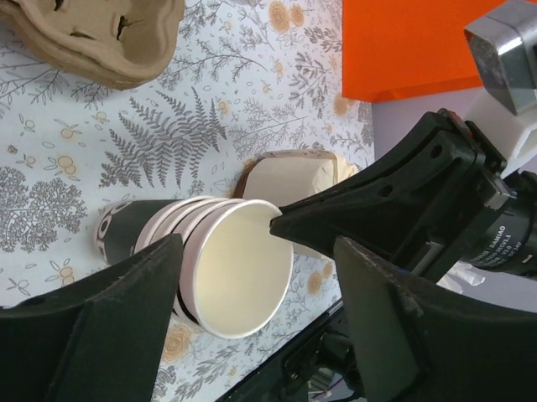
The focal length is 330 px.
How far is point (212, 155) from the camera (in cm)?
38.3
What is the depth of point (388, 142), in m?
0.666
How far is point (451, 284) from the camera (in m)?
0.396
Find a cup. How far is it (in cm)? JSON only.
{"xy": [237, 265], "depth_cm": 23.7}
